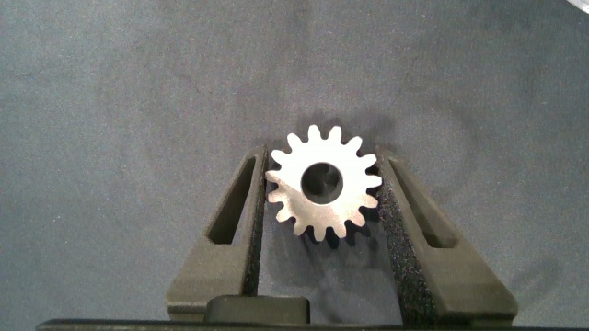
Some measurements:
(1) Work out how far the spot at (88, 113) is from the smaller gear @ (322, 183).
Solution: 10.9 cm
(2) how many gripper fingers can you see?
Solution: there are two gripper fingers in view.
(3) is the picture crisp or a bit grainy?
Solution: it's a bit grainy and soft, though still clear enough to make things out.
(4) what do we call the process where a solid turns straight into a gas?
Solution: sublimation
(5) In this picture, how far from the camera is the spot at (303, 153)?
Solution: 11.6 cm
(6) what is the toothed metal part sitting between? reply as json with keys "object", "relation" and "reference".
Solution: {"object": "gear", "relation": "between", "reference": "gripper fingers"}
(7) Camera-to-smaller gear @ (322, 183) range?
Solution: 12.5 cm
(8) please estimate depth for the spot at (242, 68)
Solution: 12.8 cm
